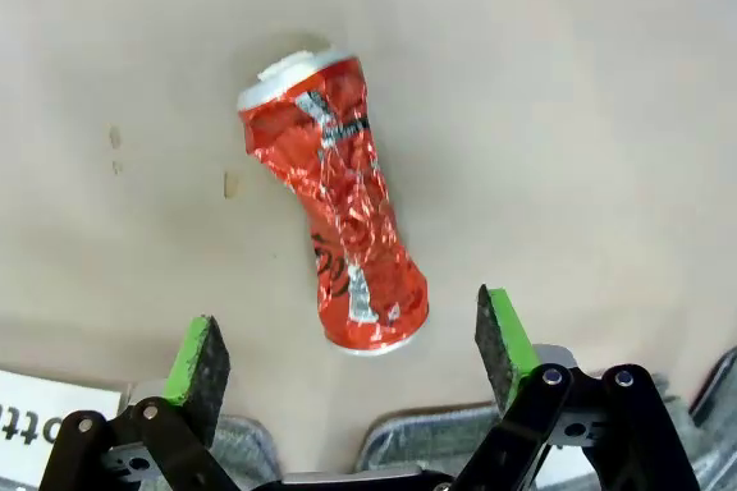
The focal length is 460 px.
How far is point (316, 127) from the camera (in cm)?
16.5
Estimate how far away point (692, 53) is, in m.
0.21
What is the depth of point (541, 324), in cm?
26.7
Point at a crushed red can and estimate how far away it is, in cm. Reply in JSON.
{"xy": [303, 114], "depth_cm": 16.2}
